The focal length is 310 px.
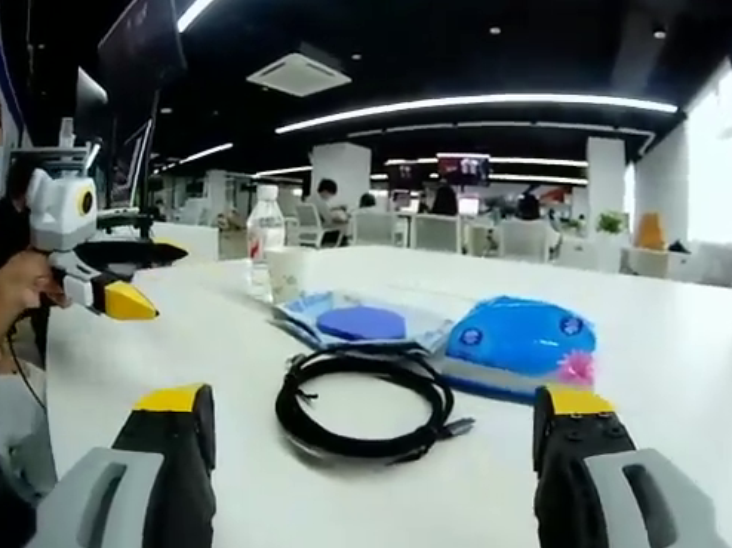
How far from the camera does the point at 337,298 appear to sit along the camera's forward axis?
1.439 ft

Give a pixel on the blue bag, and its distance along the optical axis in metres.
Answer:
(517, 333), 0.235 metres

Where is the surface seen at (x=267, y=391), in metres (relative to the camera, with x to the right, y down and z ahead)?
(-0.079, 0.097, 0.234)

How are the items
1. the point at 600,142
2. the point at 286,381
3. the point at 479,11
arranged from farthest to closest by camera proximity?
1. the point at 600,142
2. the point at 479,11
3. the point at 286,381

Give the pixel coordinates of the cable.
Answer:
(362,403)

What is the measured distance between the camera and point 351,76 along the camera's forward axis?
10.852 feet

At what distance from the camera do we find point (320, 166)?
183.34 inches

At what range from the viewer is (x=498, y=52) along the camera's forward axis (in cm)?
253.2

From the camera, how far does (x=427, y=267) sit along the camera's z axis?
85.1 cm

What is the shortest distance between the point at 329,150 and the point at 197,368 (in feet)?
15.893

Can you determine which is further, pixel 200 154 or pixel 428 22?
pixel 200 154

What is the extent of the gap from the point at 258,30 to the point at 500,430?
349.5 cm

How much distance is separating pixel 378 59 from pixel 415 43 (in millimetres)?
512

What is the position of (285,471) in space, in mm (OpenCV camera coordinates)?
(-46, 115, 151)

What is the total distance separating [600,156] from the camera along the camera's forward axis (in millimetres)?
3509

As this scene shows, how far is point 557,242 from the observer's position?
2607 mm

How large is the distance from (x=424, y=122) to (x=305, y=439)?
16.031 feet

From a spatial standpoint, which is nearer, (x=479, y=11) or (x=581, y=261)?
(x=479, y=11)

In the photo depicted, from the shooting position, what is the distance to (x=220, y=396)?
0.218 m
